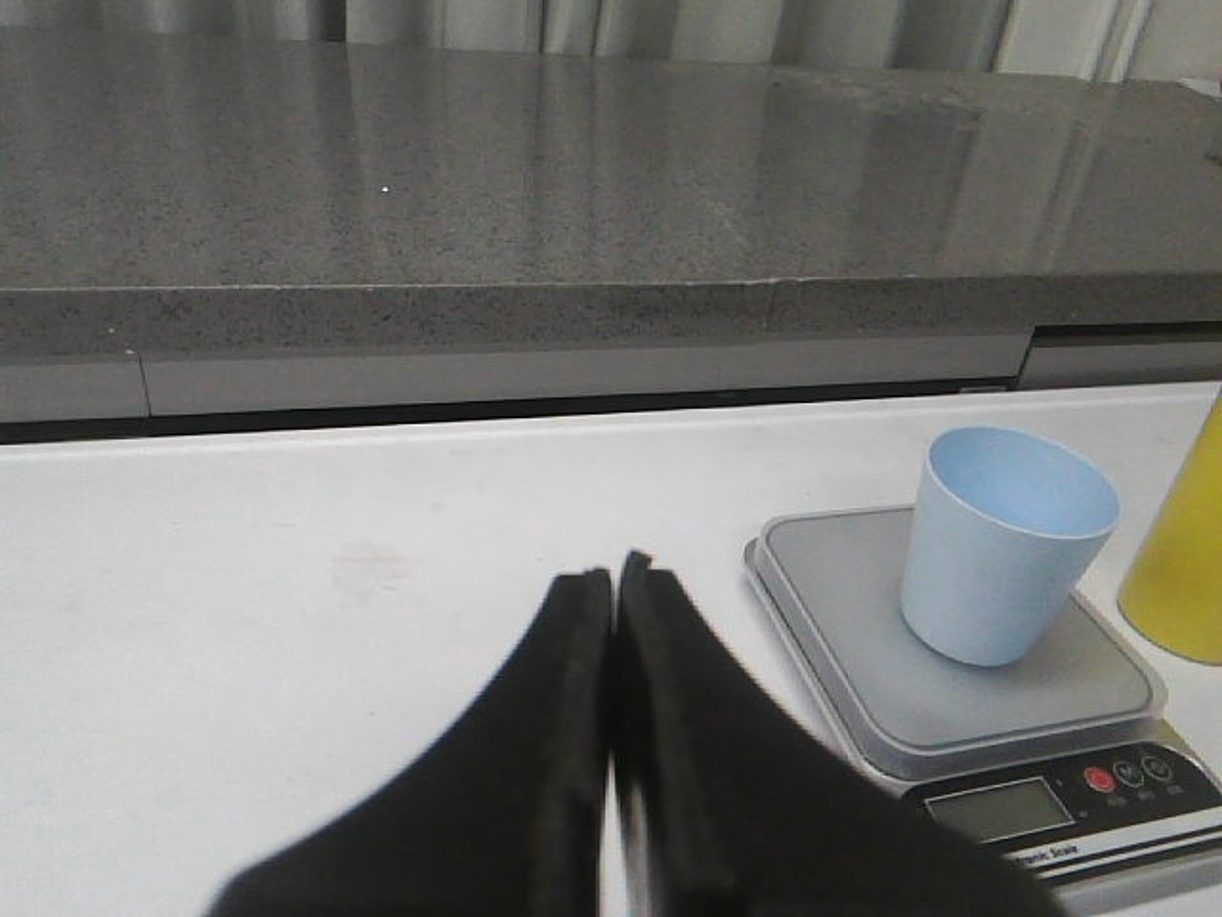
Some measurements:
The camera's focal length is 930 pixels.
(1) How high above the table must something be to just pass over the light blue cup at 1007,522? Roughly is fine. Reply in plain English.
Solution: It reaches 5 inches.
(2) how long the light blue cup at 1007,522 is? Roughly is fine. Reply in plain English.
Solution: Roughly 4 inches.
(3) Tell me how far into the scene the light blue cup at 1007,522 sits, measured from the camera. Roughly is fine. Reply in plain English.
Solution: It's about 16 inches away.
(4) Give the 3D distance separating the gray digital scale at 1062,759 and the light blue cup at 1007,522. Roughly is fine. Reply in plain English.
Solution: About 4 inches.
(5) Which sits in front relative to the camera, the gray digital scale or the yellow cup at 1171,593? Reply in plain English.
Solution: the gray digital scale
